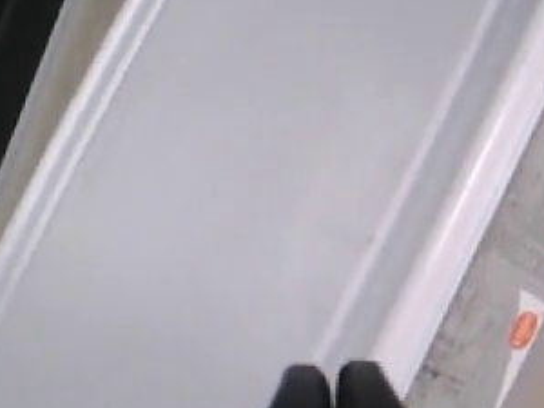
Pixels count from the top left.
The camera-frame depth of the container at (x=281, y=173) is 19.0 cm.
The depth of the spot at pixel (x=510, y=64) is 15.8 cm.
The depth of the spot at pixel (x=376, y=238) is 16.5 cm.
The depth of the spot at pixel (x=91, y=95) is 24.9 cm.
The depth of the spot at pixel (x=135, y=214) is 22.0 cm.
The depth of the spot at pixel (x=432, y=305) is 15.5 cm.
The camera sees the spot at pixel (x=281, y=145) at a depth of 19.3 cm.
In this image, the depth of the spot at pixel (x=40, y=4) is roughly 36.9 cm.
